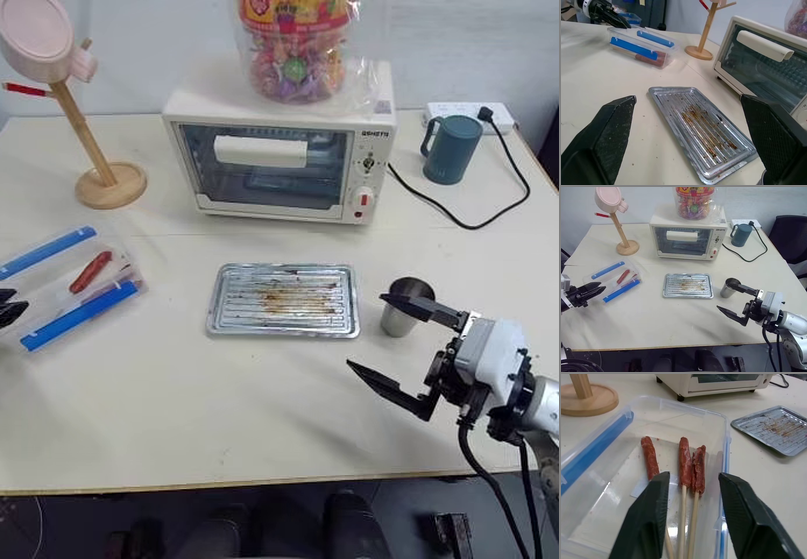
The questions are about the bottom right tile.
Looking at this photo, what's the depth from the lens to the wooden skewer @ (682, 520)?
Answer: Its depth is about 16 cm.
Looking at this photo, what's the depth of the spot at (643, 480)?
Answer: Its depth is about 19 cm.
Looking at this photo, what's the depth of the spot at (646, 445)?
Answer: Its depth is about 22 cm.
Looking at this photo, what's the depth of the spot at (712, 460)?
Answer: Its depth is about 23 cm.
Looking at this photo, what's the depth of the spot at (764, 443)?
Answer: Its depth is about 27 cm.
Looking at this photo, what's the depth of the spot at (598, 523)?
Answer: Its depth is about 14 cm.
